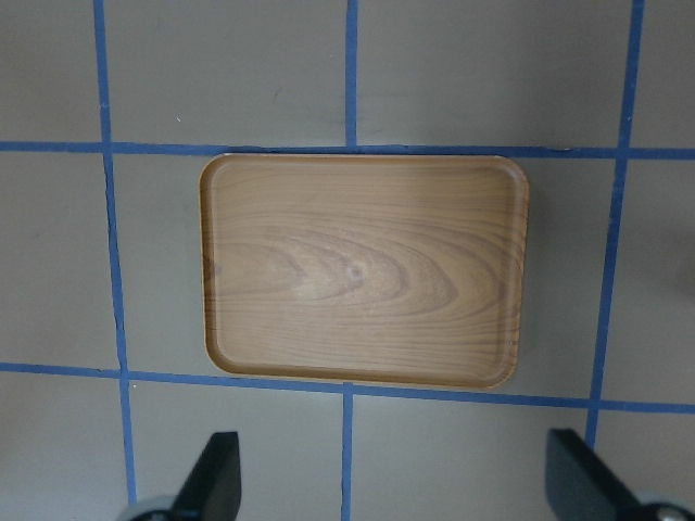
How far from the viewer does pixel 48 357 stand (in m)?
0.548

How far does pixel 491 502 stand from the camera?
0.522m

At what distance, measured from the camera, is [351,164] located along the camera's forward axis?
47.3 cm

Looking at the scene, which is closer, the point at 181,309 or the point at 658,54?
the point at 658,54

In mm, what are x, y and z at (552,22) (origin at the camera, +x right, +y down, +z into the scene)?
(173, -205, 433)

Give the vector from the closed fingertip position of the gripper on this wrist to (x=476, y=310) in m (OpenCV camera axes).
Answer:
(0.108, -0.009, 0.323)

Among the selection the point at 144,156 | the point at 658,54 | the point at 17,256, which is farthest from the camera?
the point at 17,256

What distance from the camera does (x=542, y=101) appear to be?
0.445 metres

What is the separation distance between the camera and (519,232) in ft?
1.523

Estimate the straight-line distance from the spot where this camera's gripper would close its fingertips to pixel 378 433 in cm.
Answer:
38.1

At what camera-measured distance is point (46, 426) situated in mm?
565

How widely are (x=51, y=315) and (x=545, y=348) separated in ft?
1.683

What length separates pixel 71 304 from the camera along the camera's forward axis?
53.3cm

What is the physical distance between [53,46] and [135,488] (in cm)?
47.7

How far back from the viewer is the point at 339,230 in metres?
0.485

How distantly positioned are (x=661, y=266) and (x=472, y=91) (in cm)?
23.6

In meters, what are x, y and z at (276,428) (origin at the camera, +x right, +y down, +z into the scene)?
(-0.081, 0.179, 0.533)

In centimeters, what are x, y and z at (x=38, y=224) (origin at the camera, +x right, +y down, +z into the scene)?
(-32.5, -3.7, 52.0)

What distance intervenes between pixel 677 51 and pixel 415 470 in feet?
1.514

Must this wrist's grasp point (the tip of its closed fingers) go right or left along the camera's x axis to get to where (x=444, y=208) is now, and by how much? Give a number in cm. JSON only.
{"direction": "right", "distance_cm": 7.5}

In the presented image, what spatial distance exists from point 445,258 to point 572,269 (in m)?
0.118

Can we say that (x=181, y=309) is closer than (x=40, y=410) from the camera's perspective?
Yes

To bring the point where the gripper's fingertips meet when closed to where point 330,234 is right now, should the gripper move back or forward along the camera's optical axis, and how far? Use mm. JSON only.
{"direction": "forward", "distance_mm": 326}

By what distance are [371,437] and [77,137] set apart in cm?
42.6

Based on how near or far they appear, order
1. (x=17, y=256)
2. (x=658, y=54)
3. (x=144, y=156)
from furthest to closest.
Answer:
(x=17, y=256) → (x=144, y=156) → (x=658, y=54)

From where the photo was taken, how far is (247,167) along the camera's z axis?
1.587 feet

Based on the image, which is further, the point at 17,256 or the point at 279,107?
the point at 17,256
